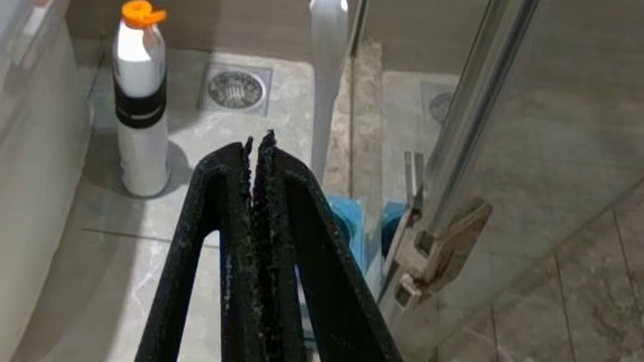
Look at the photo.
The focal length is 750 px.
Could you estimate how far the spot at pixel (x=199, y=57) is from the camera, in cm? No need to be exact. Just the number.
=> 107
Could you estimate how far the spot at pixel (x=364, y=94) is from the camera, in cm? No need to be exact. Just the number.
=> 92
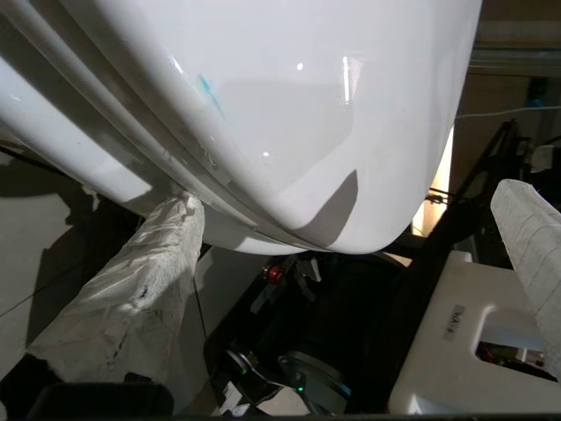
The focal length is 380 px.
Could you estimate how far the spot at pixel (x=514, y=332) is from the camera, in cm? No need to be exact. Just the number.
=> 34
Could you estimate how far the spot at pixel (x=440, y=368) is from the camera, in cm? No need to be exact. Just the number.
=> 32
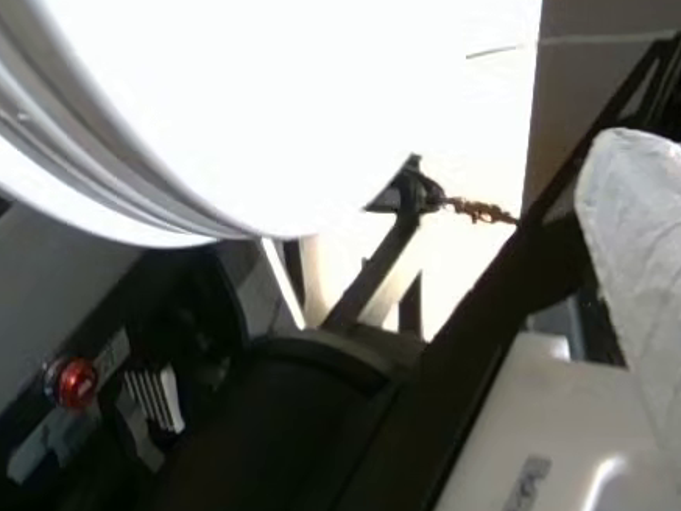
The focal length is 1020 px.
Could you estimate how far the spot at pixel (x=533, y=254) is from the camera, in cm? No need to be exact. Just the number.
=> 53
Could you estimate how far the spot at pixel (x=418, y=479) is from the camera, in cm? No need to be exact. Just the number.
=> 42
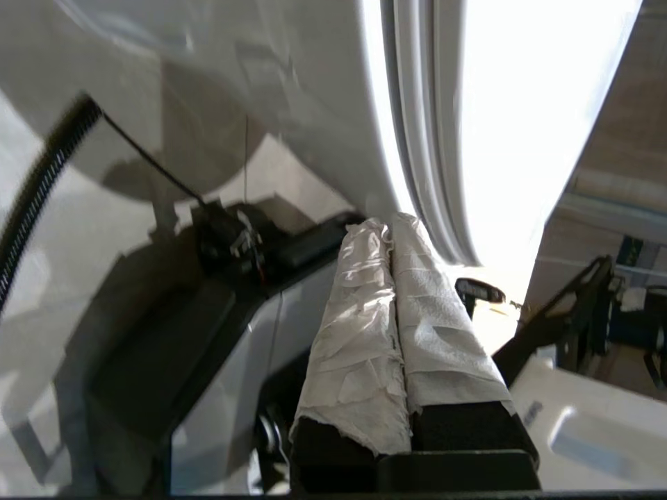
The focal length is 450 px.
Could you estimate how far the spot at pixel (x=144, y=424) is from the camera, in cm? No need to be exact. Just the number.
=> 44
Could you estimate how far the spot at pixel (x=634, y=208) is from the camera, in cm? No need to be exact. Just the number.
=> 116
